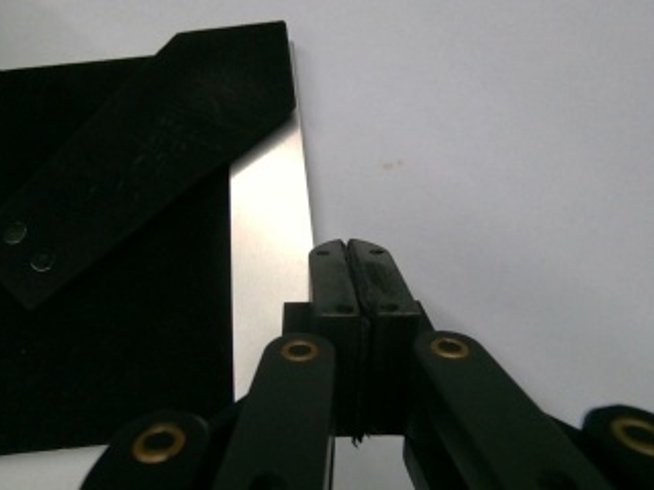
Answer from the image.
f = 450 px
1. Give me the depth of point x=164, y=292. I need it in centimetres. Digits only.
14.9
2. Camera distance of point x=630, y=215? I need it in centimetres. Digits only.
16.8
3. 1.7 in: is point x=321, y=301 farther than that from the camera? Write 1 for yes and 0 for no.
1
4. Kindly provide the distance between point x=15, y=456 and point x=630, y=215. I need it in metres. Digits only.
0.222
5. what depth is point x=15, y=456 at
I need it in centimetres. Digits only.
12.9
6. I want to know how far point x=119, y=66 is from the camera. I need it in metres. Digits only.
0.192
